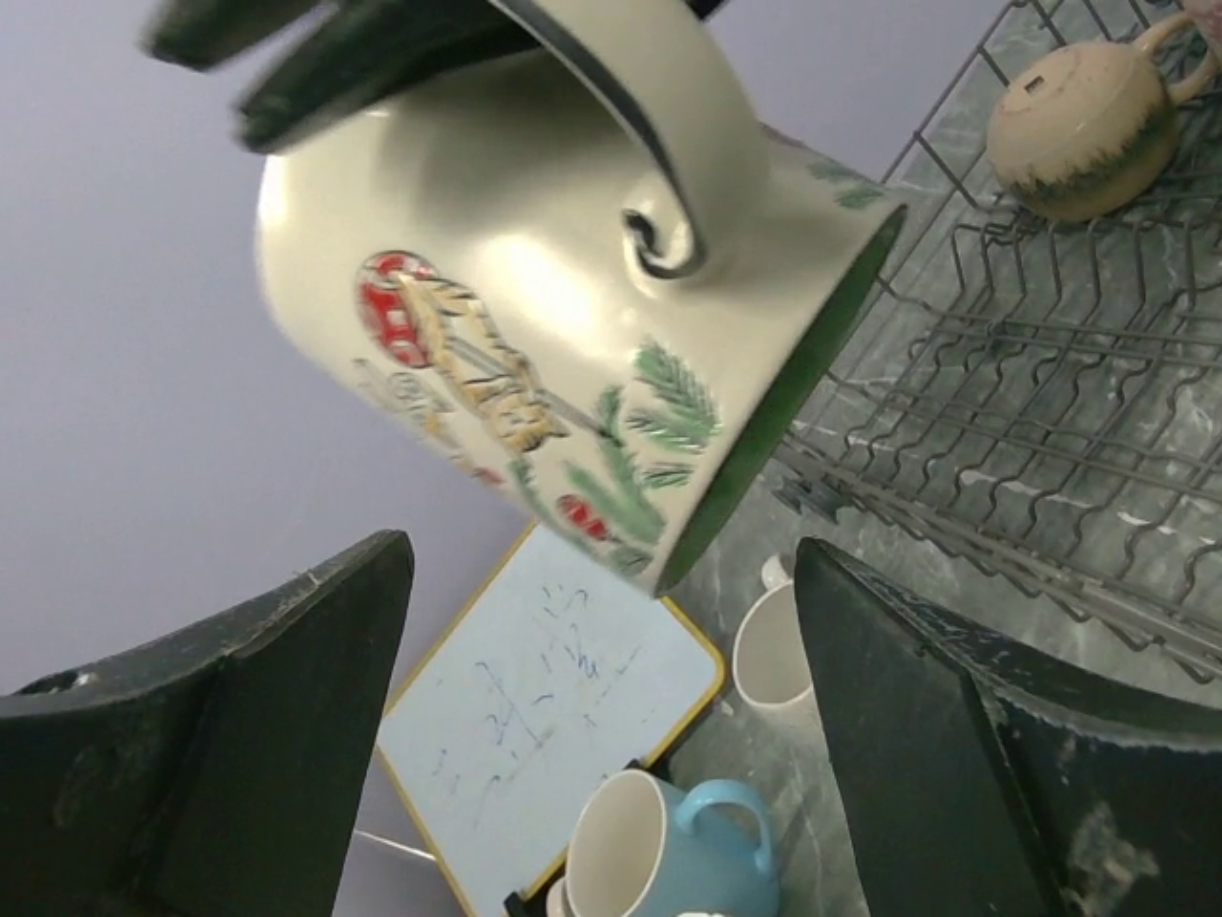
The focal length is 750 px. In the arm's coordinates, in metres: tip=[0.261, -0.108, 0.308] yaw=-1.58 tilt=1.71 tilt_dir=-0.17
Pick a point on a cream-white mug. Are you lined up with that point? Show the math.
Cream-white mug: pixel (558, 256)
Where the gripper would land if lowered vertically: (615, 557)
Error right in the image ~ 0.038 m, after correcting for the viewing angle (in raw pixels, the point is left of the landing spot)
Error up in the image ~ 0.012 m
Image right, in the arm's axes = (cos(yaw), sin(yaw)) = (cos(-1.58), sin(-1.58)) = (-0.009, -1.000)
Image up, in the arm's axes = (-sin(yaw), cos(yaw)) = (1.000, -0.009)
Move = error right * image right + error up * image up = 0.038 * (-0.009, -1.000) + 0.012 * (1.000, -0.009) = (0.012, -0.038) m
Goal = tip + move = (0.261, -0.108) + (0.012, -0.038) = (0.273, -0.146) m
Distance to move = sqrt(0.012**2 + (-0.038)**2) = 0.040 m
Lined up (within 0.02 m)? 0.040 >= 0.02, so no
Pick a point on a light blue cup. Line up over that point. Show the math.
Light blue cup: pixel (625, 877)
Where the gripper would land if lowered vertically: (615, 557)
Error right in the image ~ -0.264 m
Error up in the image ~ 0.087 m, after correcting for the viewing angle (in raw pixels, the point is below the landing spot)
Image right, in the arm's axes = (cos(yaw), sin(yaw)) = (cos(-1.58), sin(-1.58)) = (-0.009, -1.000)
Image up, in the arm's axes = (-sin(yaw), cos(yaw)) = (1.000, -0.009)
Move = error right * image right + error up * image up = -0.264 * (-0.009, -1.000) + 0.087 * (1.000, -0.009) = (0.089, 0.263) m
Goal = tip + move = (0.261, -0.108) + (0.089, 0.263) = (0.350, 0.155) m
Distance to move = sqrt(0.089**2 + 0.263**2) = 0.278 m
Lined up before the move (within 0.02 m)? 0.278 >= 0.02, so no
